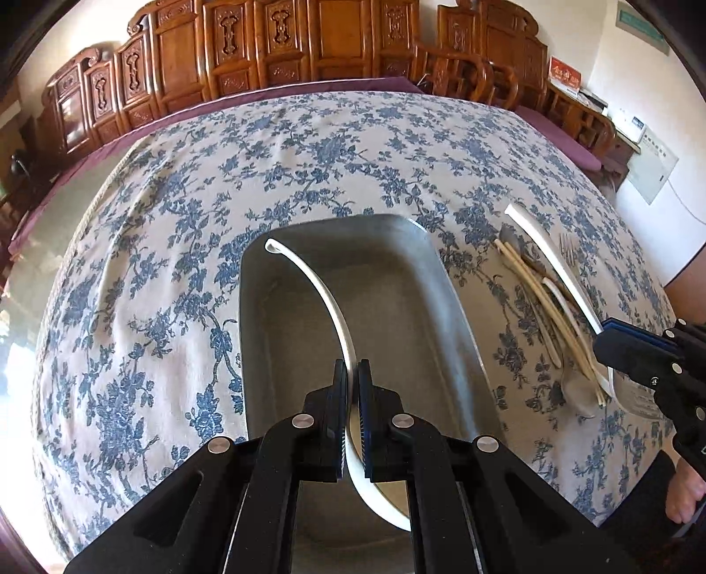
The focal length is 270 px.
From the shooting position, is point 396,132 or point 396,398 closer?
point 396,398

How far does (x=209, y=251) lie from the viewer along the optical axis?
229 mm

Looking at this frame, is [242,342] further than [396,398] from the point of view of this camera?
Yes

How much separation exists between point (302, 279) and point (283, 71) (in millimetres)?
1146

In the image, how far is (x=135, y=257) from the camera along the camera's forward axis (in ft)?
0.74

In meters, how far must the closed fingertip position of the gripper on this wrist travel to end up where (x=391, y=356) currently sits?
0.06

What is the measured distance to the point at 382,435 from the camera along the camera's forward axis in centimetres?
7.5

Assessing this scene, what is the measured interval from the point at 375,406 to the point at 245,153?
0.37 m

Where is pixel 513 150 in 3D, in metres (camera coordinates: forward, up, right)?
(0.375, 0.272, 0.293)

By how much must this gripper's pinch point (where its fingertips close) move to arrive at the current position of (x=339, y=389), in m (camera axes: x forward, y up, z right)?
(-0.032, 0.001, -0.005)

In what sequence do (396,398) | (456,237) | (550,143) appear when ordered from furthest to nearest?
(550,143), (456,237), (396,398)

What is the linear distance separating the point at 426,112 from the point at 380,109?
9.4 cm

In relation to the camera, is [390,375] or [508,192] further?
[508,192]

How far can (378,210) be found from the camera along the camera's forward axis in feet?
0.85

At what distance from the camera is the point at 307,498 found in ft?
0.44

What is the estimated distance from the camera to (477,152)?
1.142ft

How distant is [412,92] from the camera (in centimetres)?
78.5

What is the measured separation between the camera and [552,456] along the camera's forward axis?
0.466 feet

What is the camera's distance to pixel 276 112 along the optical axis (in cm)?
40.0

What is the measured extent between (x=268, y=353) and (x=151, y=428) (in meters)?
0.12

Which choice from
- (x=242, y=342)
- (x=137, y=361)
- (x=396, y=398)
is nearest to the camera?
(x=396, y=398)

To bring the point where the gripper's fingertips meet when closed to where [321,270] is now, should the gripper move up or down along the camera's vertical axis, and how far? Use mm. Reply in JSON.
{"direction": "up", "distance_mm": 58}

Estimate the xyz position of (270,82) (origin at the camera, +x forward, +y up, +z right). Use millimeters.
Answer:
(833, 922, -349)

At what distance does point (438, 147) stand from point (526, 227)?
0.31 metres

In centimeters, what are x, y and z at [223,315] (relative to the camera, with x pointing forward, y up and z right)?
(19.6, -1.2, -10.1)

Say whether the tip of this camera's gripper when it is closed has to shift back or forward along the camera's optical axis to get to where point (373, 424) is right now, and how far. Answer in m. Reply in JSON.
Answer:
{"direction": "back", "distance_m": 0.051}

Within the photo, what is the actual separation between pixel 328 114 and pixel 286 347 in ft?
1.35
